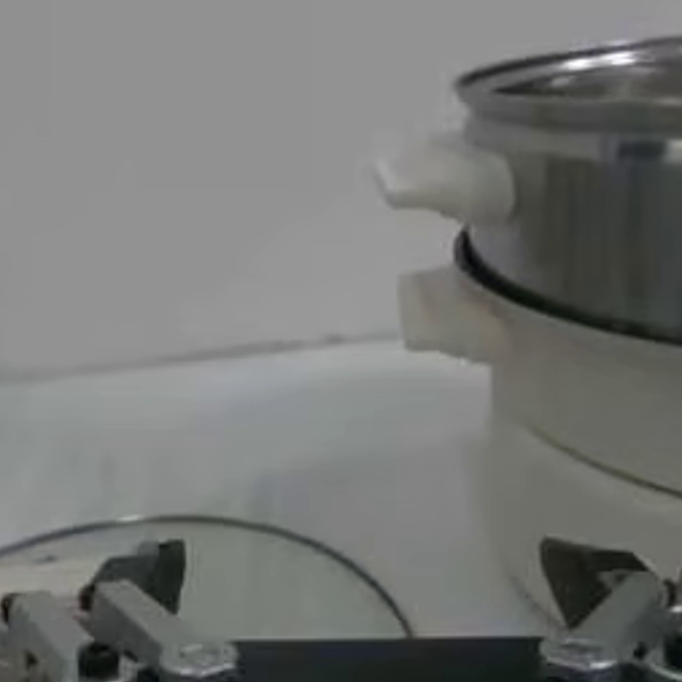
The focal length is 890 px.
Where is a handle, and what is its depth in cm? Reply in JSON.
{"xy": [438, 176], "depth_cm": 32.2}
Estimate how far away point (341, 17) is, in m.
0.62
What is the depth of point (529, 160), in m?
0.30
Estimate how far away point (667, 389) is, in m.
0.28
